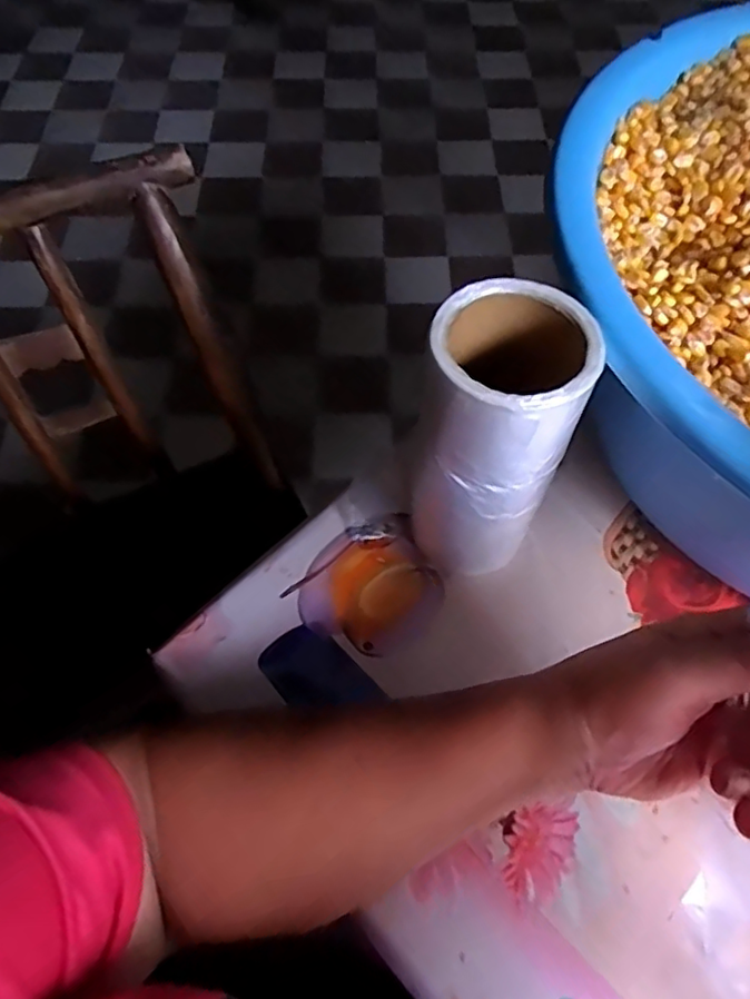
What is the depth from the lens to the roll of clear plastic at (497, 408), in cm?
35.3
